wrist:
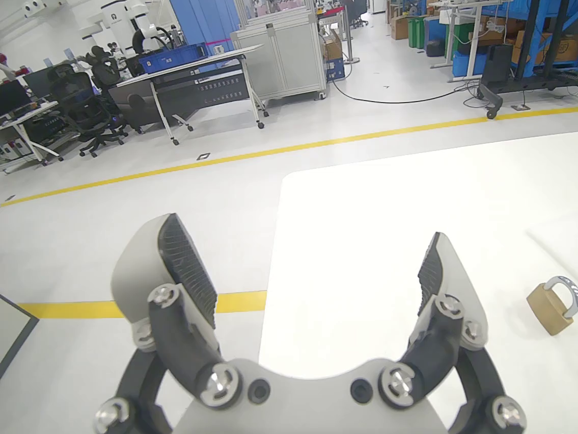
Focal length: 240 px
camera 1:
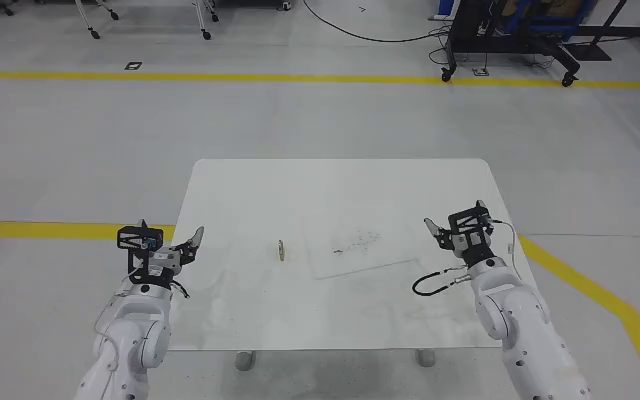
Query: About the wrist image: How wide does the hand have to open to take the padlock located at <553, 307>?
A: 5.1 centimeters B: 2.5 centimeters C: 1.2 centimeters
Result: A
